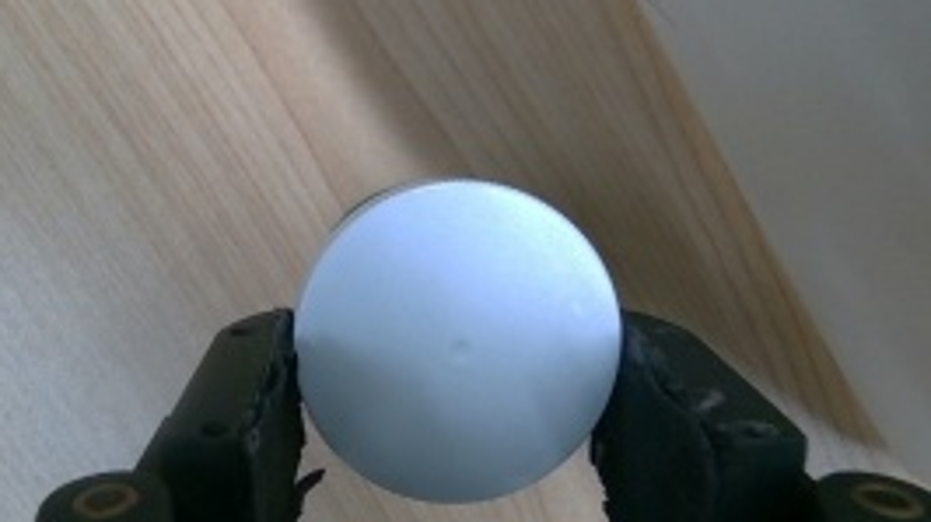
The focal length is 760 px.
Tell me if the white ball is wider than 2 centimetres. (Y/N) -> Y.
